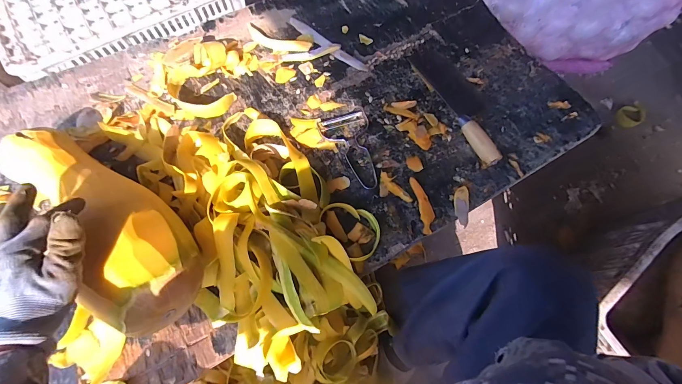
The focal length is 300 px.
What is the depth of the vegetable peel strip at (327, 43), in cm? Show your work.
Edge pixels: (290, 18), (364, 71)
Actual size: about 18.5 cm
Size in the image = sqrt((364 - 290)^2 + (71 - 18)^2) = 91 px
Depth = focal length * actual size / size in the image = 300 * 18.5 / 91 = 61.0 cm
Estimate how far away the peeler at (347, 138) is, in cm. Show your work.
Edge pixels: (348, 112), (369, 190)
Actual size: about 13.9 cm
Size in the image = sqrt((369 - 348)^2 + (190 - 112)^2) = 81 px
Depth = focal length * actual size / size in the image = 300 * 13.9 / 81 = 51.5 cm
